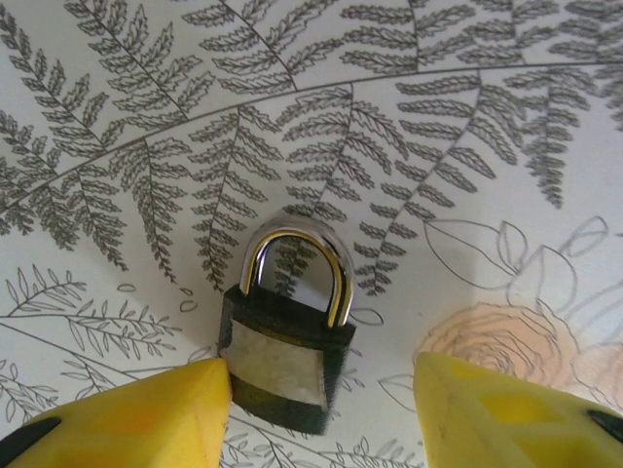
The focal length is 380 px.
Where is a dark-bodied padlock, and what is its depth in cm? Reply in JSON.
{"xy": [284, 348], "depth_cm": 8.6}
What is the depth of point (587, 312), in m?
0.091
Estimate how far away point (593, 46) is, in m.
0.072
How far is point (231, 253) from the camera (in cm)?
9.4
